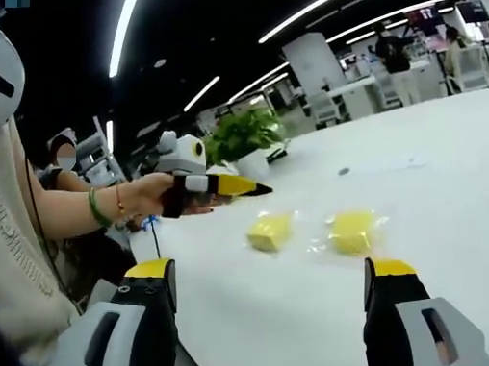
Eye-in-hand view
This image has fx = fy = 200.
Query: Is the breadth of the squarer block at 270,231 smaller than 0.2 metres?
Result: yes
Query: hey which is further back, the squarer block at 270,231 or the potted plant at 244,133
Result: the potted plant
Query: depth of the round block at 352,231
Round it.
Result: around 31 centimetres
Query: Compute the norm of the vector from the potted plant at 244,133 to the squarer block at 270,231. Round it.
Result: around 52 centimetres
